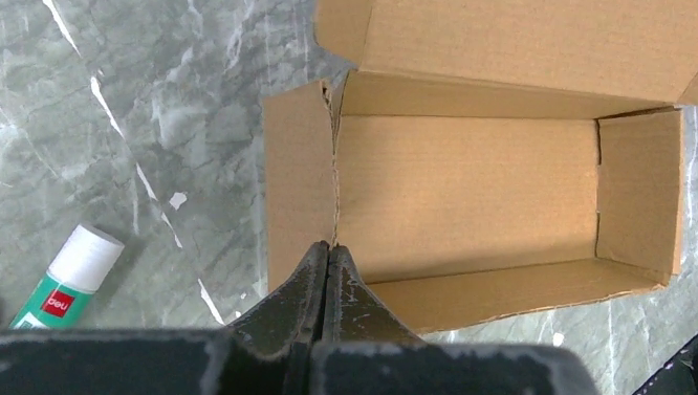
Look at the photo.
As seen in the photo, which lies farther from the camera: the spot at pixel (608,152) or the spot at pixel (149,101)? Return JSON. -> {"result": "spot at pixel (608,152)"}
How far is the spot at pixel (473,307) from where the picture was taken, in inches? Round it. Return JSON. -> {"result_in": 8}
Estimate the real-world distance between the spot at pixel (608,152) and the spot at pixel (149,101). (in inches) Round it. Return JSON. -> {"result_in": 10}
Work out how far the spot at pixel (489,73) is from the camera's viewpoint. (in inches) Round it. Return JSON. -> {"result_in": 7}
